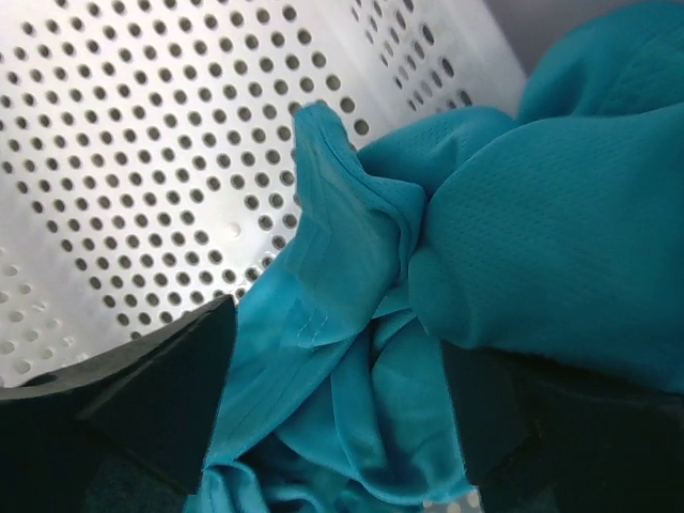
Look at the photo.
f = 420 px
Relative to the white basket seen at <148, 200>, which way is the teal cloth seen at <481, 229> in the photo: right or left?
right
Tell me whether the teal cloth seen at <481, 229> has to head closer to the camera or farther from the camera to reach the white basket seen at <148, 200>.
farther
